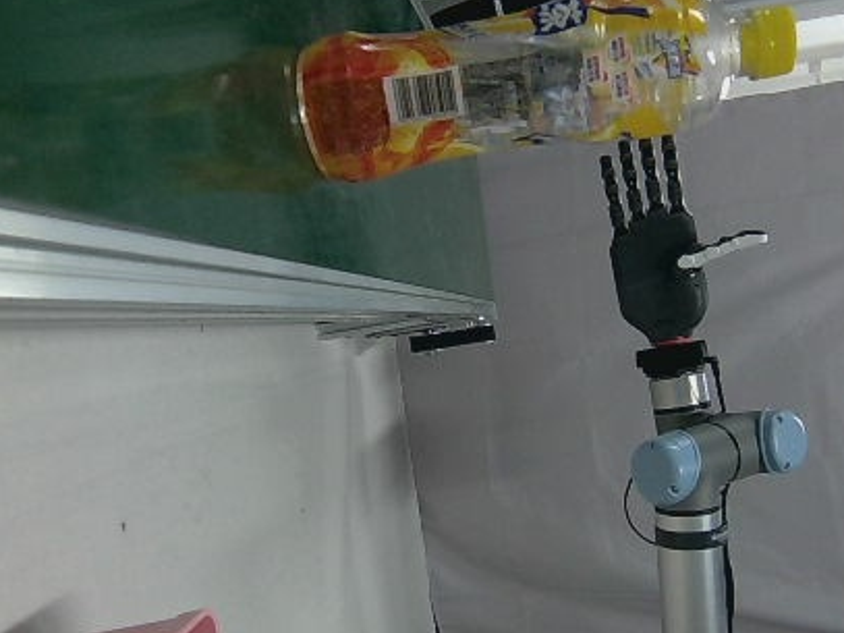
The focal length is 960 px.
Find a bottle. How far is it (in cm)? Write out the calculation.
Position in the image: (639, 59)
Edges: (536, 6), (559, 137)
Size in the image = √((559 − 536)² + (137 − 6)²) = 133 px
Physical size ≈ 6.0 cm
Distance from the camera = focal length × physical size ÷ size in the image = 960 × 6.0 ÷ 133 = 43.3 cm
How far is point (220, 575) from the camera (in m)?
0.771
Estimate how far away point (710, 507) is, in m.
1.063
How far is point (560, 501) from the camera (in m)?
1.569
